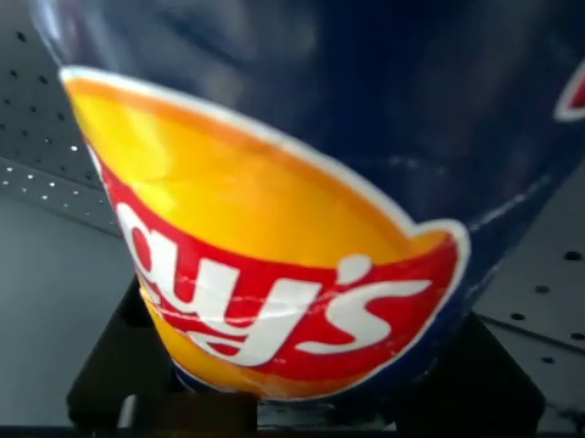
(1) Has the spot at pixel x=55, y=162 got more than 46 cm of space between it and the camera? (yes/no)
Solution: No
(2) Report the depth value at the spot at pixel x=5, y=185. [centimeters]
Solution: 35.1 cm
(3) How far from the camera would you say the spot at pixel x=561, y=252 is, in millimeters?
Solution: 201 mm
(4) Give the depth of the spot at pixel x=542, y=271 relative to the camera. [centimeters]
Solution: 21.2 cm
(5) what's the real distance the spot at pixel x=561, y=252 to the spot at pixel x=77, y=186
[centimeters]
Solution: 32.0 cm
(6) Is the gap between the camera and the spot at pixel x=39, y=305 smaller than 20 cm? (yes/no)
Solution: No
